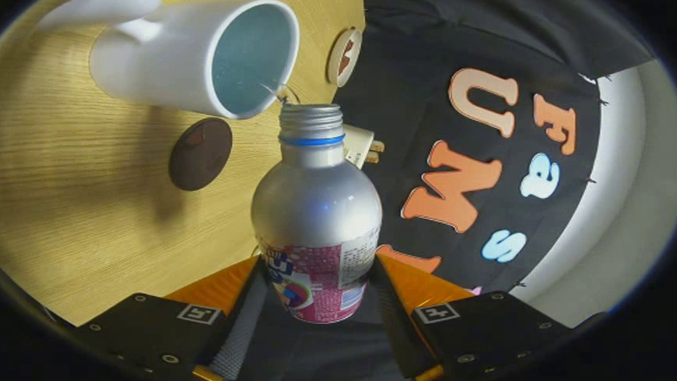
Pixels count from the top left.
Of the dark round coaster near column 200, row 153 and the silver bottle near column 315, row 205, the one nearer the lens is the silver bottle.
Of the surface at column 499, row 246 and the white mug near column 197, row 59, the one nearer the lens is the white mug near column 197, row 59.
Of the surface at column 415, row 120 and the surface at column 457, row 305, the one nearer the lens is the surface at column 457, row 305.
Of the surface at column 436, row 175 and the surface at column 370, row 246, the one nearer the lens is the surface at column 370, row 246.
